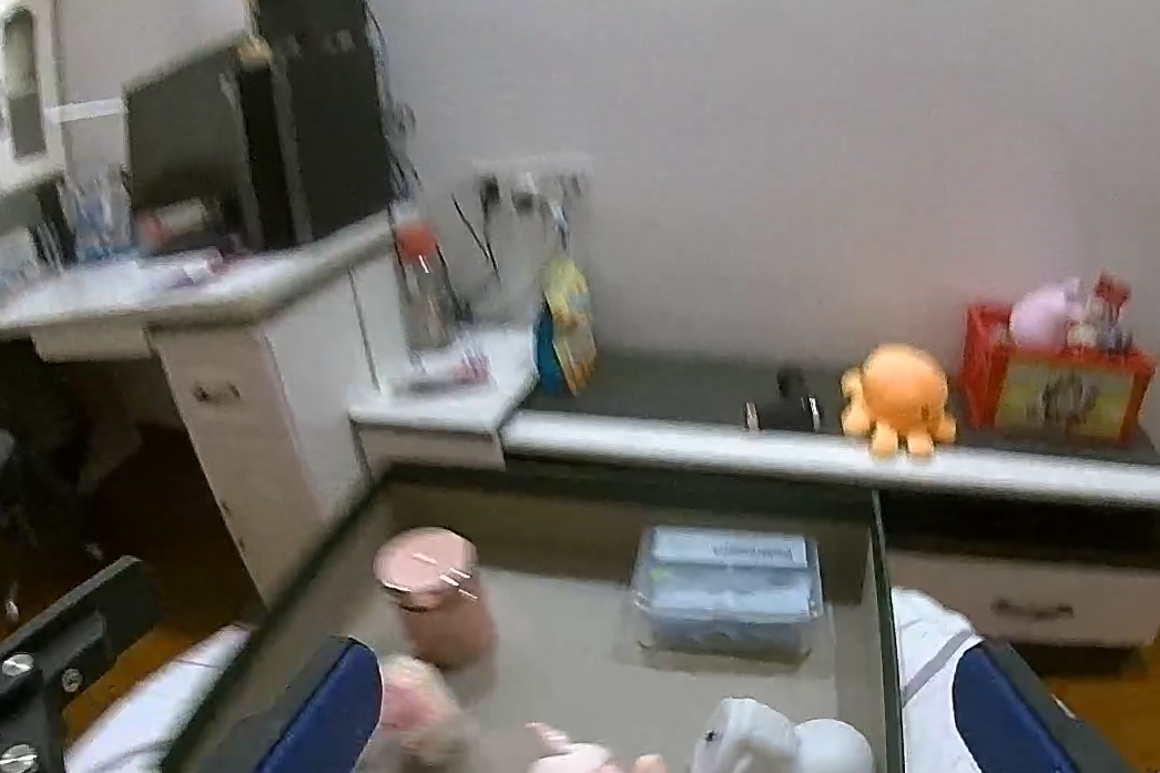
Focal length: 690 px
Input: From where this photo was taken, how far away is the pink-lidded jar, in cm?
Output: Looks like 29.8cm.
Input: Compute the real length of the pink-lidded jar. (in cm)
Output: Best guess, 6.9cm.
